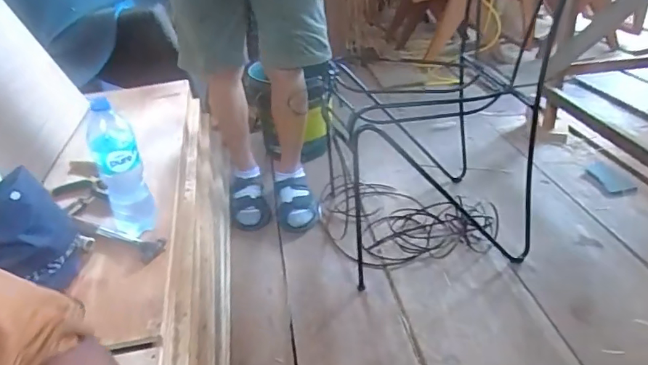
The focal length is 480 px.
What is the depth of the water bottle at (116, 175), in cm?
87.5
